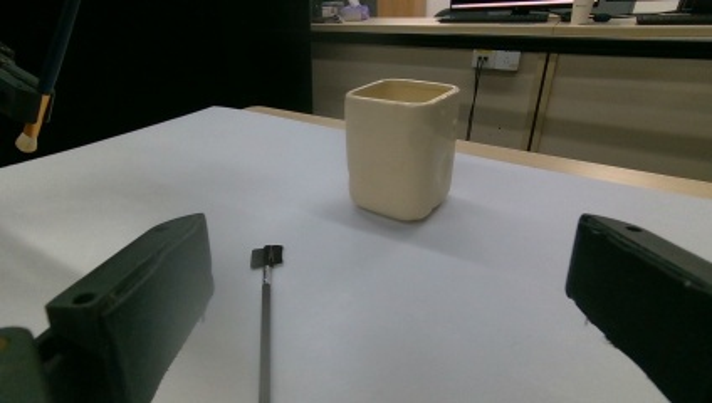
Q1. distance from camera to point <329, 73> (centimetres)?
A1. 177.2 cm.

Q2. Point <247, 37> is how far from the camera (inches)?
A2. 48.2 in.

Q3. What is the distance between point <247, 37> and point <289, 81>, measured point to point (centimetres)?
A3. 23.9 cm.

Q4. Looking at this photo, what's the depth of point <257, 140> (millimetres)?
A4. 544 mm.

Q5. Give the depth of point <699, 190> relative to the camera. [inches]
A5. 17.1 in.

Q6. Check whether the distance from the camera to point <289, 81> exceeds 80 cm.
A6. Yes.

